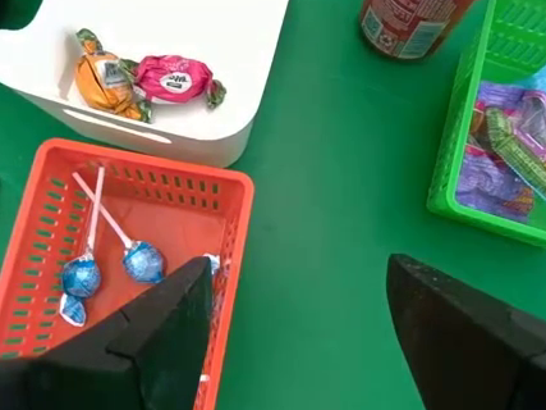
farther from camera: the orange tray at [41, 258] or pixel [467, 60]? Ranking the orange tray at [41, 258] and pixel [467, 60] by depth, the farther comes out as pixel [467, 60].
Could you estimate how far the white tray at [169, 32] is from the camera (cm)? Seen from the camera, the white tray at [169, 32] lies at a depth of 28.5 cm.
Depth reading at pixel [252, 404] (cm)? Seen from the camera, pixel [252, 404] lies at a depth of 24.6 cm.
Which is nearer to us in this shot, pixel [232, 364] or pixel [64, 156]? Looking at pixel [232, 364] and pixel [64, 156], what sits nearer the lens is pixel [64, 156].
